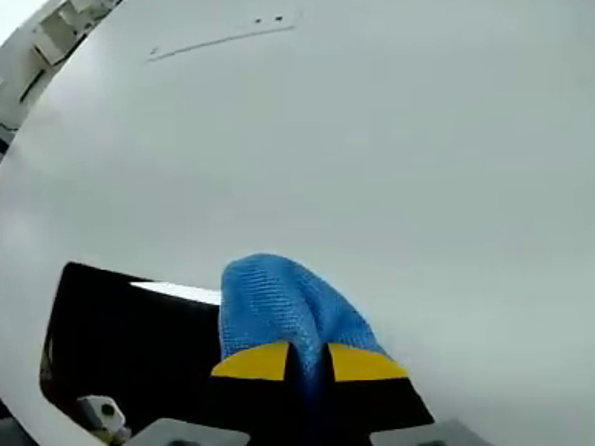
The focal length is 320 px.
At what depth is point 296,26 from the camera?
0.350m

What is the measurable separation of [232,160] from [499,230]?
0.722 ft

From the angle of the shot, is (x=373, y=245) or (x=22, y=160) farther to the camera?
(x=22, y=160)

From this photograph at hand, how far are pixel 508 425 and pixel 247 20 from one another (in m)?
0.521

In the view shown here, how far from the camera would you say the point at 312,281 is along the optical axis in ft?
0.382

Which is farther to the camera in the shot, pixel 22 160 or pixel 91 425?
pixel 22 160

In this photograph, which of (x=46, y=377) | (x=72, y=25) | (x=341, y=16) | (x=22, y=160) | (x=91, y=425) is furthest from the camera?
(x=72, y=25)

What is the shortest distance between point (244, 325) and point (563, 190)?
24.2cm

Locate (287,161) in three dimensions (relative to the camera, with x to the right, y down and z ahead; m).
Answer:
(-0.008, -0.049, 0.257)

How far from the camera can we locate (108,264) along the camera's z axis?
25.8 cm

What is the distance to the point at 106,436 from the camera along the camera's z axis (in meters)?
0.184

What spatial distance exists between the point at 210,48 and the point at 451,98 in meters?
0.313

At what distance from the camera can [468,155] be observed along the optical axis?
219mm

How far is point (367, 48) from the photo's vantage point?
11.78 inches

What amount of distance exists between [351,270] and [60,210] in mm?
348

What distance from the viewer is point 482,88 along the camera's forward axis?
24.2 cm

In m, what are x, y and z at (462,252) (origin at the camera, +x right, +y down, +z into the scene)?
(0.108, 0.020, 0.191)

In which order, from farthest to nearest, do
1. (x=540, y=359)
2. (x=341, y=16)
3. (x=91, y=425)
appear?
1. (x=341, y=16)
2. (x=91, y=425)
3. (x=540, y=359)

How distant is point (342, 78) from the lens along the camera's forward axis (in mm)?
285

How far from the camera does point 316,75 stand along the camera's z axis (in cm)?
29.7

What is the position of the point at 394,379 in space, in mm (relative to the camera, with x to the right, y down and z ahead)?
(29, 46, 84)

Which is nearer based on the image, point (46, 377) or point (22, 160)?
point (46, 377)

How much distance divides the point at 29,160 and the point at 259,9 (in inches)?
18.43
